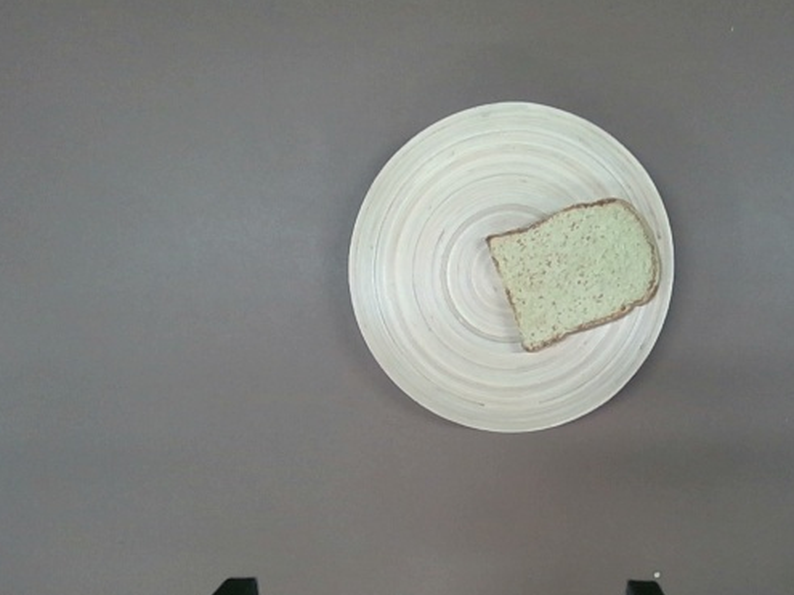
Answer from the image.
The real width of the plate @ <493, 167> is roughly 0.301 meters.
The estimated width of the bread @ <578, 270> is 0.143 meters.
